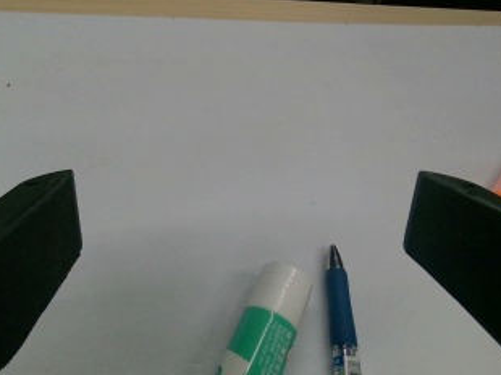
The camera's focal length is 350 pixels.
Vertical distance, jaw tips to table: 86 millimeters
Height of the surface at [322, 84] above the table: 0 millimeters
